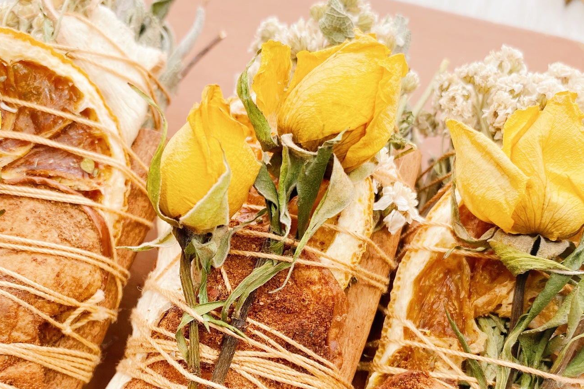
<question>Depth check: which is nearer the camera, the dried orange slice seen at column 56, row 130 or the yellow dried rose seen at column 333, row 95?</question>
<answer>yellow dried rose</answer>
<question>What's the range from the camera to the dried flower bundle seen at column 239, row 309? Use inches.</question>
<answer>7.1</answer>
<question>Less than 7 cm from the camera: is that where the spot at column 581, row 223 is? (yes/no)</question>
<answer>no</answer>
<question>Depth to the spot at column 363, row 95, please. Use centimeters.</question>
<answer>16.6</answer>
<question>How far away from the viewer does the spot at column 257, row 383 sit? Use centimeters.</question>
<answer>18.2</answer>
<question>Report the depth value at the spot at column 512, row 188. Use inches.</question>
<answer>6.8</answer>
